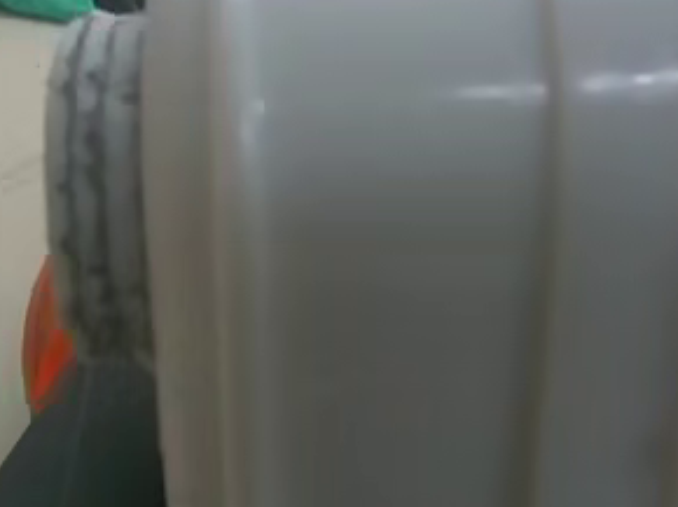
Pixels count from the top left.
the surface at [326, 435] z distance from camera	6.3cm.
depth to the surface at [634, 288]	6.2cm.
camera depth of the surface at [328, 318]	6.1cm.
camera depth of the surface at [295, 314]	6.0cm.
